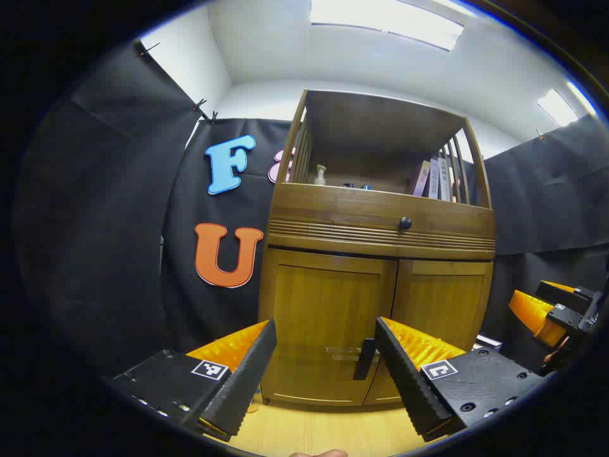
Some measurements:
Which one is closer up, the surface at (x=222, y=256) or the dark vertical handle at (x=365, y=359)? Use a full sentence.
Of the dark vertical handle at (x=365, y=359) and the surface at (x=222, y=256), the one nearer the lens is the dark vertical handle at (x=365, y=359).
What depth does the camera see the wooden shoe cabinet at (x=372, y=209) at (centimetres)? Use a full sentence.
The distance from the camera to the wooden shoe cabinet at (x=372, y=209) comes out to 36.4 centimetres.
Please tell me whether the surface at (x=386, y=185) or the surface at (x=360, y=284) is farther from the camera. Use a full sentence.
Between the surface at (x=386, y=185) and the surface at (x=360, y=284), the greater distance from the camera belongs to the surface at (x=386, y=185).
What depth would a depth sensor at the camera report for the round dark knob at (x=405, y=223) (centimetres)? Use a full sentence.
The distance between the lens and the round dark knob at (x=405, y=223) is 35.1 centimetres.
